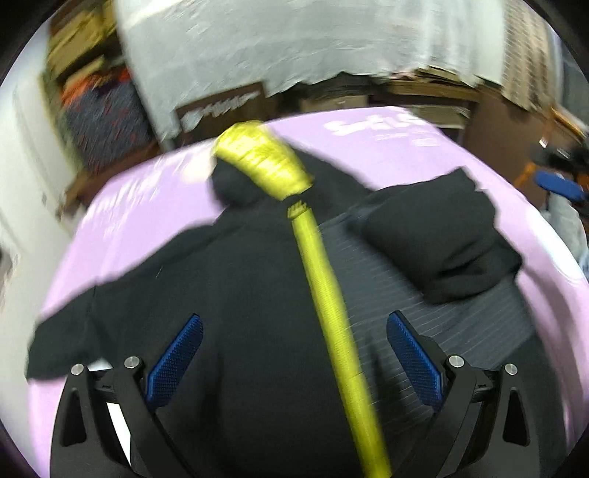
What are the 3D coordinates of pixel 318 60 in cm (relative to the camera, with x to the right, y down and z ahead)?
(9.7, -82.4, 72.1)

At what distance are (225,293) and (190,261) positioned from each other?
0.185 ft

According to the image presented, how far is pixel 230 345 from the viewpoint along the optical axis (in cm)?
14.9

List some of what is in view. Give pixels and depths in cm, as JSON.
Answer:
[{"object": "yellow-green zipper strip", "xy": [324, 294], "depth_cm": 17.4}, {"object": "pink table", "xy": [140, 206], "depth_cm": 32.9}]

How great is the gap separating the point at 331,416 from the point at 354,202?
8.08 inches

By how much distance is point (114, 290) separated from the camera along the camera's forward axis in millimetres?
187

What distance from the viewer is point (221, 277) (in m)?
0.190

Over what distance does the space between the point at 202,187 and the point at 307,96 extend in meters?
0.857

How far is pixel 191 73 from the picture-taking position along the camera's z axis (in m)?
0.633

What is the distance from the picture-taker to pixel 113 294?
0.184 metres

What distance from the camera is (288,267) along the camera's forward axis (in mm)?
195

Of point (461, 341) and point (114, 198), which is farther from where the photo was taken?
point (114, 198)

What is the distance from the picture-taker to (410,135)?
1.225ft

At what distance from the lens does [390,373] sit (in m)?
0.128

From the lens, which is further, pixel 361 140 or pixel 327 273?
pixel 361 140

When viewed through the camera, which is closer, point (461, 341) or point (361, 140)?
point (461, 341)

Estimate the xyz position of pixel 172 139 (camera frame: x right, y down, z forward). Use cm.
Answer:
(-59.5, -53.6, 88.5)

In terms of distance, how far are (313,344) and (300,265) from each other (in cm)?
7.1
